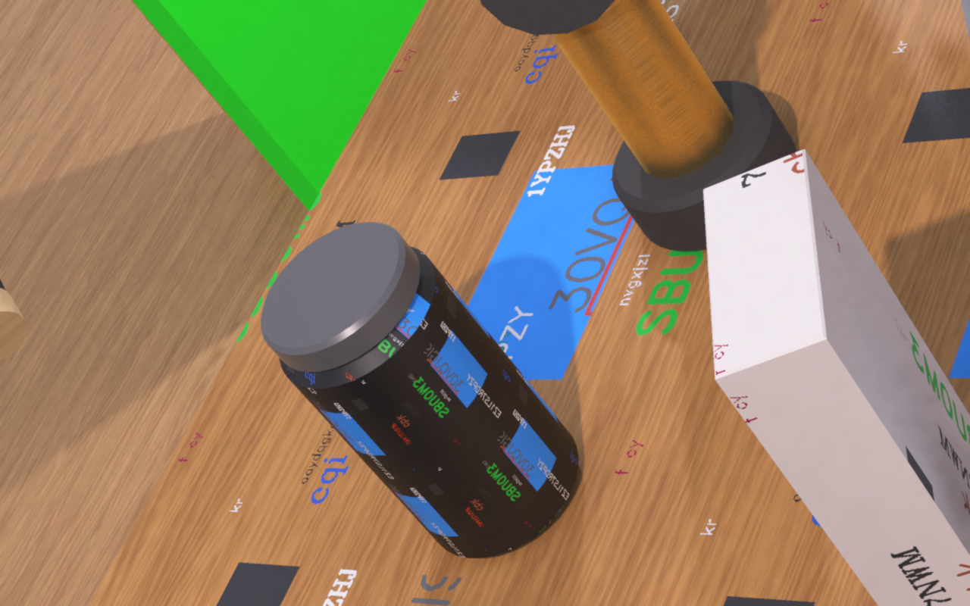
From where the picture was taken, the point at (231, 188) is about 2601 mm away.
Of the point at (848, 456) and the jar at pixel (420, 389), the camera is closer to the point at (848, 456).
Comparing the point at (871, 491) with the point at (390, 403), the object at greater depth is the point at (390, 403).
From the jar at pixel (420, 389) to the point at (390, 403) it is 13 mm.
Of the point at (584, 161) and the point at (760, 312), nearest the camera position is the point at (760, 312).
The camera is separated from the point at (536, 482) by 928 mm.
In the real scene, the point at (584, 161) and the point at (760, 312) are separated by 417 mm, point to point.
